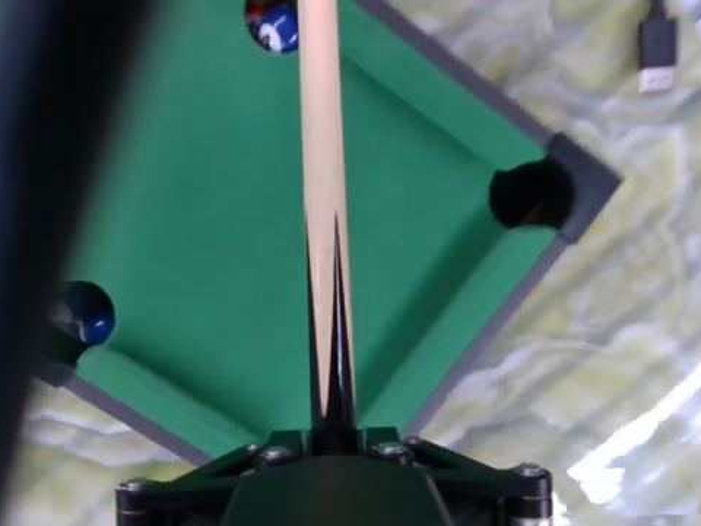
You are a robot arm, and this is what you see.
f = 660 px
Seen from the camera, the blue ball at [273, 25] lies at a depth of 30.1 centimetres.
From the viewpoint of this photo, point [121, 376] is 30.7 centimetres away.
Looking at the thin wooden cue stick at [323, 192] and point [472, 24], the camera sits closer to the thin wooden cue stick at [323, 192].
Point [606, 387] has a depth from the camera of 40.8 centimetres.
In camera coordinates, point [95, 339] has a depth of 32.7 centimetres.
